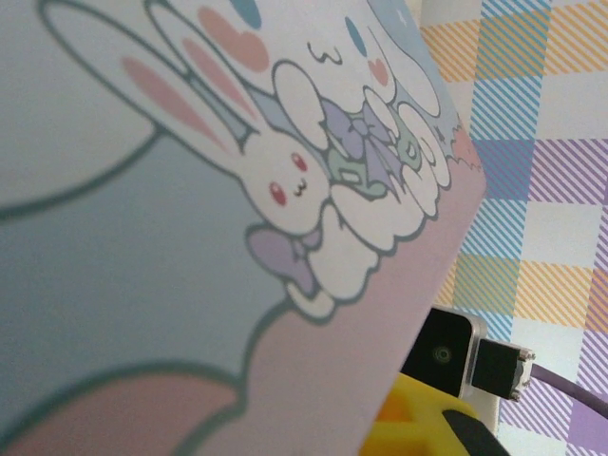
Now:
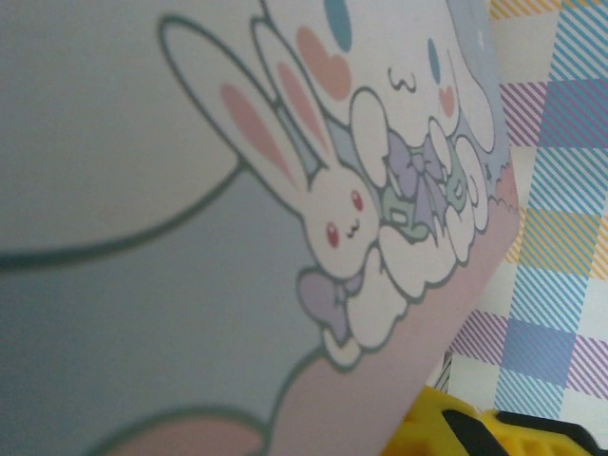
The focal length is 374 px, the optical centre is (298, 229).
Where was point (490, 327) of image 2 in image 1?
hidden
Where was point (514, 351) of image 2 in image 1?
hidden
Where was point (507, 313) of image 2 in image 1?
hidden
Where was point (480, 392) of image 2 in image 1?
hidden
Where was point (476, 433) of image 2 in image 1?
on the gripper
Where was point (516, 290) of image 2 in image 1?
hidden
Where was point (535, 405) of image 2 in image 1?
hidden
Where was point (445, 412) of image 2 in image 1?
on the gripper
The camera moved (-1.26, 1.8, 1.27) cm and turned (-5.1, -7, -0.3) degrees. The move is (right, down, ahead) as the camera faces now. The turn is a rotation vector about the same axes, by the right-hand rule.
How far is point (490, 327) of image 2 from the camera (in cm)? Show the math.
In image 1: hidden, so can't triangulate
Estimated depth ≈ 60.1 cm
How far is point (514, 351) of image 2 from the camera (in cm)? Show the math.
In image 1: hidden, so can't triangulate
Estimated depth ≈ 58.6 cm
